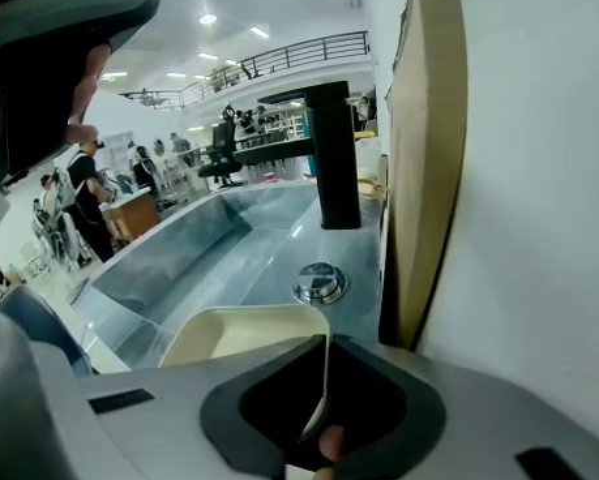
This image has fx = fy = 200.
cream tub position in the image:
(238, 337)
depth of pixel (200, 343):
16.8 cm.
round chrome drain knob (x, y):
(320, 283)
